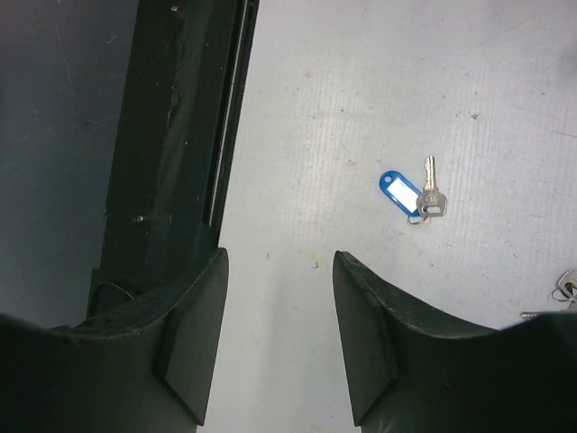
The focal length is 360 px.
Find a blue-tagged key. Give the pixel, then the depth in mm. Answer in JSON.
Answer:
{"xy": [404, 194], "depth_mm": 313}

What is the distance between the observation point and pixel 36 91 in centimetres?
47.0

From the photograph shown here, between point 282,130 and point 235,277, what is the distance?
0.156 meters

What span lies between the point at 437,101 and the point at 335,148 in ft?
0.320

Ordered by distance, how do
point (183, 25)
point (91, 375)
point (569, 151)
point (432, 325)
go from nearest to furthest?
point (91, 375) < point (432, 325) < point (569, 151) < point (183, 25)

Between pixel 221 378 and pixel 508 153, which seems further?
pixel 221 378

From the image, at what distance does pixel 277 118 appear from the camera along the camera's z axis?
1.175 ft

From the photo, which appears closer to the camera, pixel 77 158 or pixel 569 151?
pixel 569 151

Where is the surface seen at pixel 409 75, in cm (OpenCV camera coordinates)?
(11.1, -12.6, 31.9)

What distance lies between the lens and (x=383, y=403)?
0.079 metres

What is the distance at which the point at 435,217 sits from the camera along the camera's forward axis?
1.003ft

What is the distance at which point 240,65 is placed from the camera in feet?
1.236

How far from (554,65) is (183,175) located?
13.97 inches

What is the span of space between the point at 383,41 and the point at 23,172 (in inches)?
18.74

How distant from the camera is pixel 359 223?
1.071 ft

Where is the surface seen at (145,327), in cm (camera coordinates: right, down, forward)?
(-2.7, 2.2, 6.8)

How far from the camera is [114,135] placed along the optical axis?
42.2cm

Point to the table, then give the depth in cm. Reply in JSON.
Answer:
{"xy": [297, 134], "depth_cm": 35.0}

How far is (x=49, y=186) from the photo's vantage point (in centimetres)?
45.3
